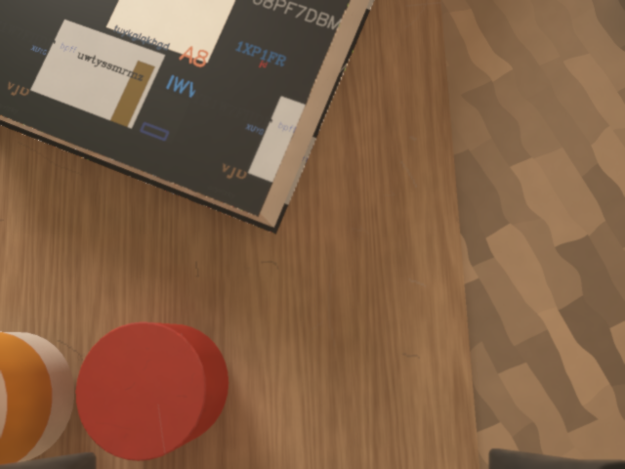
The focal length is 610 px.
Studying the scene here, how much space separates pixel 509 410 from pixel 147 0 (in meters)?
0.180

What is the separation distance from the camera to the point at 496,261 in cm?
20.9

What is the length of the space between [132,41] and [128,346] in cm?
9.8

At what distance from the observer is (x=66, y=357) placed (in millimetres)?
219

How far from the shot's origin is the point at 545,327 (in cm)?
20.4

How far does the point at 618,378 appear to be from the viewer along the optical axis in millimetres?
199

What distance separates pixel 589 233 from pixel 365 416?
98 millimetres

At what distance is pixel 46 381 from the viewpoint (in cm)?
20.1

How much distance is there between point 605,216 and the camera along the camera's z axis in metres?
0.208

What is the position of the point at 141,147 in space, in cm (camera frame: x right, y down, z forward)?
(-5.4, -2.8, 19.4)

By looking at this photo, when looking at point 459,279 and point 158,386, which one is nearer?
point 158,386

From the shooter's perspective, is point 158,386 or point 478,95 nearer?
point 158,386

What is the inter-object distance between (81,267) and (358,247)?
10.2cm

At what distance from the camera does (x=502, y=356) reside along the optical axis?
0.669 ft

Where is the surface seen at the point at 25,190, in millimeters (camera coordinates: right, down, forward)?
(-109, -17, 232)

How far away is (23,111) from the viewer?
0.657 ft

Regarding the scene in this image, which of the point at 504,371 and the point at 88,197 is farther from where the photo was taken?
the point at 88,197
